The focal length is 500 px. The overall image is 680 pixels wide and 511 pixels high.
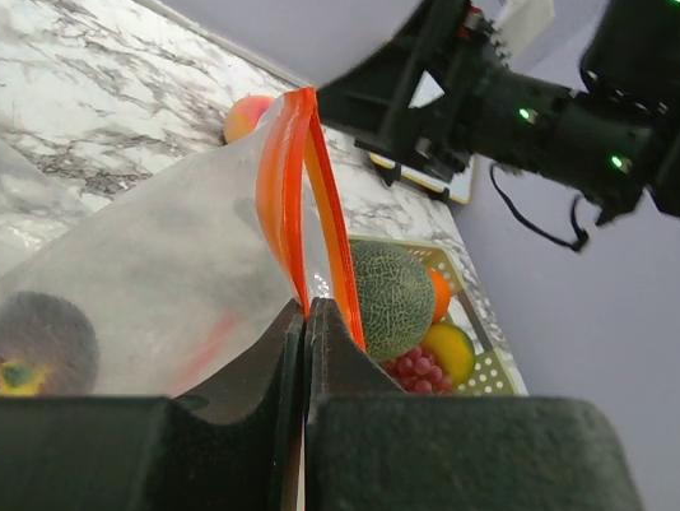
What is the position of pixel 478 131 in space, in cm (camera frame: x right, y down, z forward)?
(8.7, -7.8, 31.4)

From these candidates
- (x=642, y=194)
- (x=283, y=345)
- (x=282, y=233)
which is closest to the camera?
(x=283, y=345)

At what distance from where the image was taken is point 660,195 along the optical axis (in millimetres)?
265

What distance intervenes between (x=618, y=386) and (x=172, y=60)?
768 mm

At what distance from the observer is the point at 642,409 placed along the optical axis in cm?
71.7

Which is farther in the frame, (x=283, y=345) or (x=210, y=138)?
(x=210, y=138)

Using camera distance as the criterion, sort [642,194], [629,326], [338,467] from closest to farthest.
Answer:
[338,467]
[642,194]
[629,326]

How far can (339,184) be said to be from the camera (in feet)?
2.375

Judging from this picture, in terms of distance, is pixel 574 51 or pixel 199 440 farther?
pixel 574 51

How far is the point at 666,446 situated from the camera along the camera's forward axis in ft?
2.266

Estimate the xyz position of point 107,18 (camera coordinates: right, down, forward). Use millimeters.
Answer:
(-264, -269, 555)

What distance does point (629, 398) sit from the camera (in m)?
0.731

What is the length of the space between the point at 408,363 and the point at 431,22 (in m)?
0.369

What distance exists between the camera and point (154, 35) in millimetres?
601

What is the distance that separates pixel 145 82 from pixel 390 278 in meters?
0.348

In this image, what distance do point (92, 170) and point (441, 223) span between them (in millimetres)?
619

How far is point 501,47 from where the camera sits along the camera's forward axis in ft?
1.064

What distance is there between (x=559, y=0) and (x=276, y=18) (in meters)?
0.477

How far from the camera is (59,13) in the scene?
505mm

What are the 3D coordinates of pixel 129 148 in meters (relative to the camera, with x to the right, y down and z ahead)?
(-0.204, -0.103, 0.476)

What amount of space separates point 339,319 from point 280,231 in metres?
0.029

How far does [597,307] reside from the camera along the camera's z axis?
2.574 feet

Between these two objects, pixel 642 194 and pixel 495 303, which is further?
pixel 495 303
